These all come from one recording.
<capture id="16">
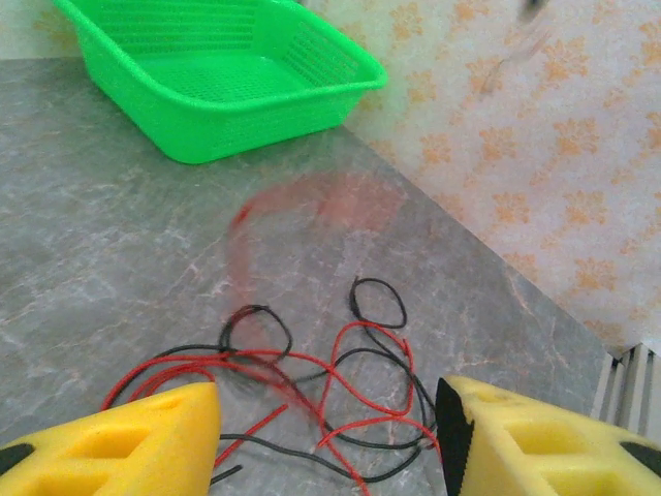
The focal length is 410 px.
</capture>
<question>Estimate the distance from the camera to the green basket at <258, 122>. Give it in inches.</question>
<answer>17.2 in</answer>
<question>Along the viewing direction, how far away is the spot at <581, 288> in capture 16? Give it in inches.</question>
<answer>22.2 in</answer>
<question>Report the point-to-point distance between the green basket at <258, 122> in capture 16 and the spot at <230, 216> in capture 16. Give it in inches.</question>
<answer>4.3 in</answer>
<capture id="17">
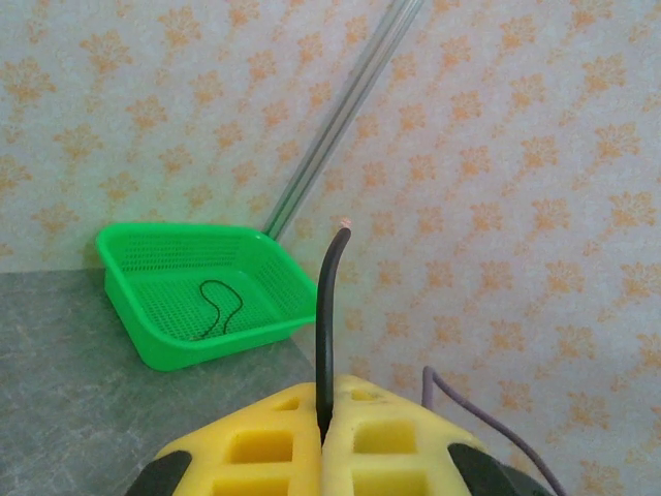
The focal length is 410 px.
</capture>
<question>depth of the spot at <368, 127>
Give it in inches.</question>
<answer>30.4 in</answer>
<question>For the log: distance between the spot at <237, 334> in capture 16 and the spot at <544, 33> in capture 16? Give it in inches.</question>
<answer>19.6 in</answer>
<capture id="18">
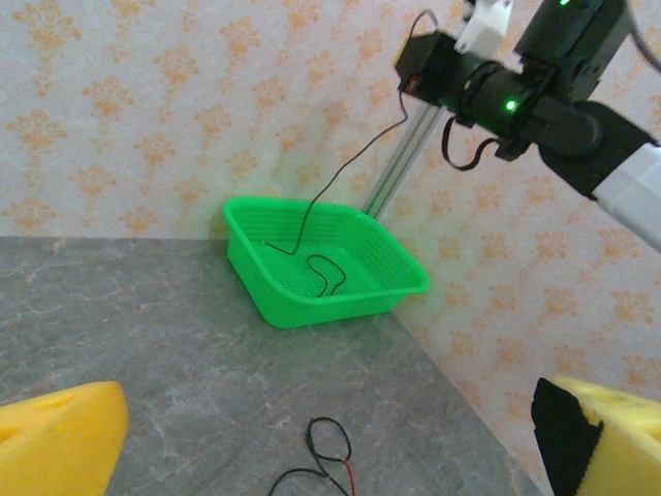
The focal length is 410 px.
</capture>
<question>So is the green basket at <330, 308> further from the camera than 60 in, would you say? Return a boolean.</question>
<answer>False</answer>
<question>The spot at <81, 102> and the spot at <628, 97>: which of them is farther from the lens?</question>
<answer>The spot at <628, 97></answer>
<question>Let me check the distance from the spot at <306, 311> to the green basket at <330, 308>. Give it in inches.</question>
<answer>2.1 in</answer>
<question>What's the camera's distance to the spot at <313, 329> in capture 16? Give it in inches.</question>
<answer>14.2 in</answer>
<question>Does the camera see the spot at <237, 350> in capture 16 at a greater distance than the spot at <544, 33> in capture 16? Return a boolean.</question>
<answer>False</answer>
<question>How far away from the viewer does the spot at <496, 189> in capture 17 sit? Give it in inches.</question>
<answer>25.1 in</answer>
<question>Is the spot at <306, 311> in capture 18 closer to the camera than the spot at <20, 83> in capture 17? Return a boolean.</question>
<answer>False</answer>
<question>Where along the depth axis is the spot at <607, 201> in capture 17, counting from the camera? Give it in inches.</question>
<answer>21.7 in</answer>
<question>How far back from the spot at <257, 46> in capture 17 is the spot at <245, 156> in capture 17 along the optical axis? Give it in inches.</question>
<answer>5.1 in</answer>
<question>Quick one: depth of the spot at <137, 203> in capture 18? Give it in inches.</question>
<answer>24.6 in</answer>
